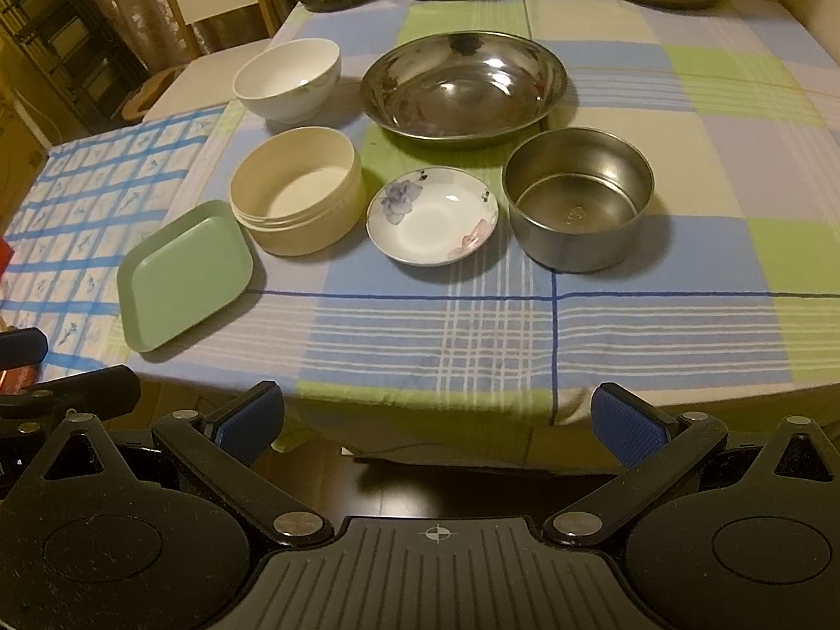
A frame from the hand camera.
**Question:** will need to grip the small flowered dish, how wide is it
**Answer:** 0.103 m.

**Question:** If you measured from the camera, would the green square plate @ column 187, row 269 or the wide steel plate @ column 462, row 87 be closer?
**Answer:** The green square plate.

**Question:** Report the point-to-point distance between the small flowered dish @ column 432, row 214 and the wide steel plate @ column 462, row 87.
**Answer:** 0.186 m.

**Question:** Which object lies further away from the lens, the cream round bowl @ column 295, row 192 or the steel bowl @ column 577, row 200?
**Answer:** The cream round bowl.

